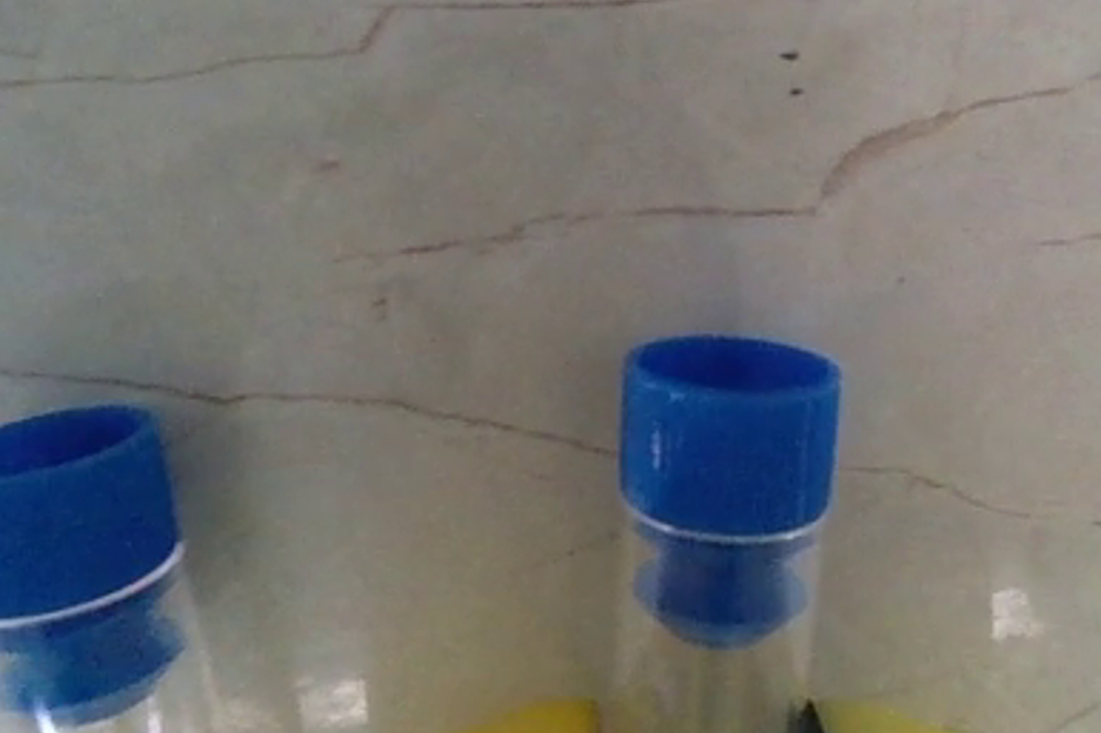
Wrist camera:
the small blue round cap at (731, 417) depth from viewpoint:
75 millimetres
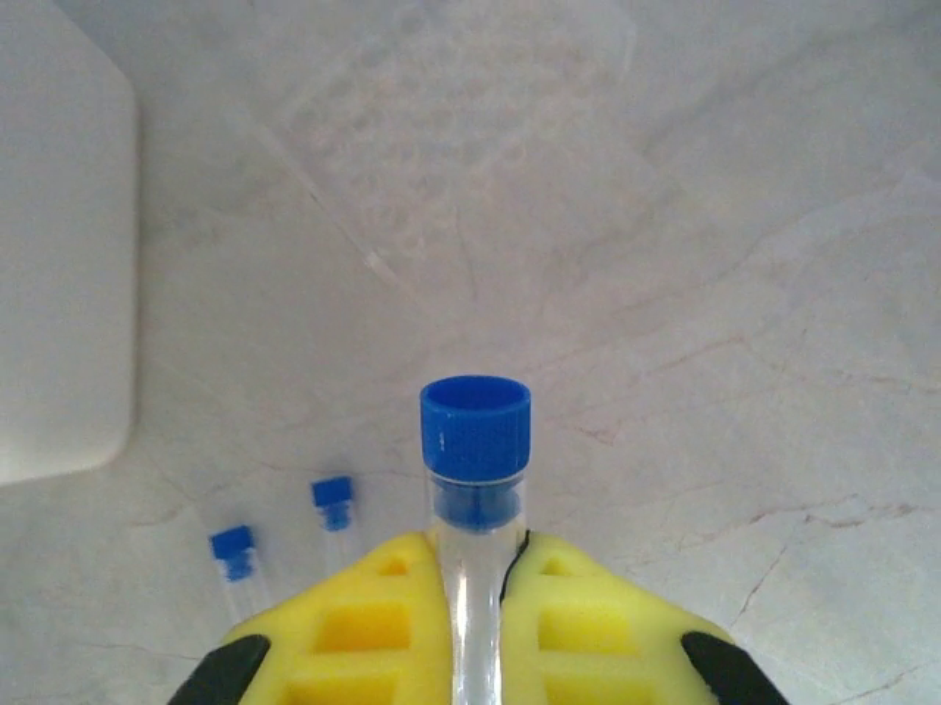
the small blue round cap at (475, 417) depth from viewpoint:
74 millimetres
